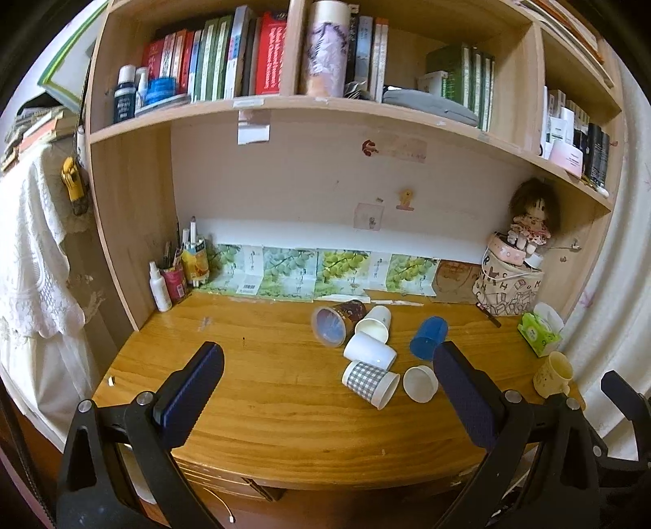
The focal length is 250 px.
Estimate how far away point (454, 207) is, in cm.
61.1
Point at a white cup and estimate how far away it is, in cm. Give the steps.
Location: (362, 348)
Endpoints: (348, 341), (391, 365)
Size in pixels = √((391 - 348)² + (365 - 341)²) = 49 px
Actual size ≈ 9.2 cm
Depth = focal length · actual size / size in pixels = 250 · 9.2 / 49 = 46.9 cm
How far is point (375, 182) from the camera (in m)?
0.589
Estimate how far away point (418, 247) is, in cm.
67.4
